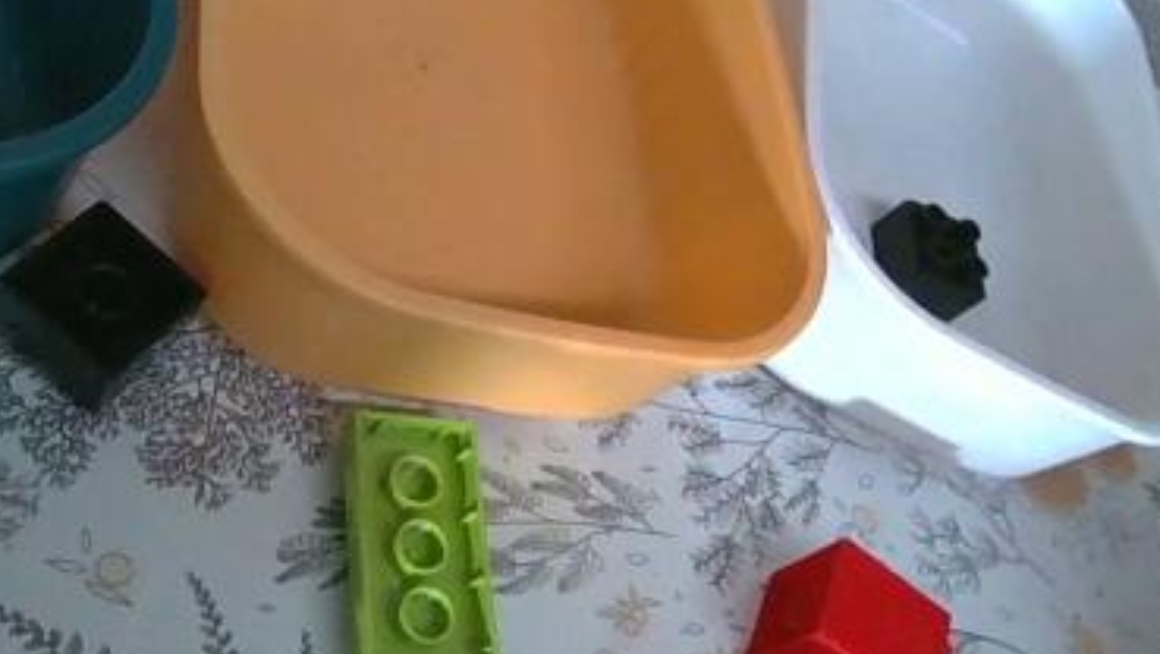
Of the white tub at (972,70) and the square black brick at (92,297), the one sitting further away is the white tub.
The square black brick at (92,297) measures 0.036 m across.
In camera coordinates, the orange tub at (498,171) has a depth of 0.359 m.
